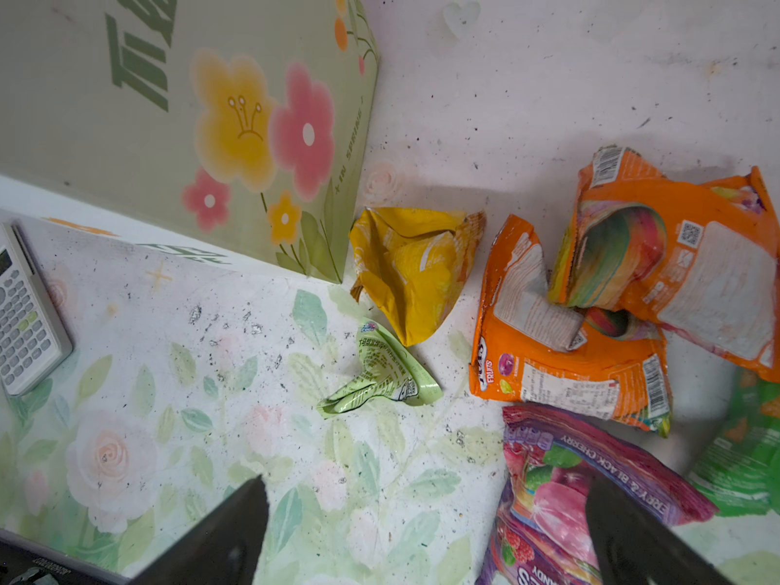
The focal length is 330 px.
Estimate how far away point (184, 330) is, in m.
0.324
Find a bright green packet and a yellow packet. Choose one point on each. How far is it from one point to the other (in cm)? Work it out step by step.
Bright green packet: at (392, 376), depth ≈ 24.2 cm
Yellow packet: at (415, 246), depth ≈ 19.4 cm
Offset in the image plane ≈ 8.3 cm
Depth offset = 24.2 - 19.4 = 4.8 cm
Distance = sqrt(offset in the image plane^2 + depth offset^2) = sqrt(8.3^2 + 4.8^2) = 9.6 cm
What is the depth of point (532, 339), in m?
0.205
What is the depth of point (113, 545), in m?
0.321
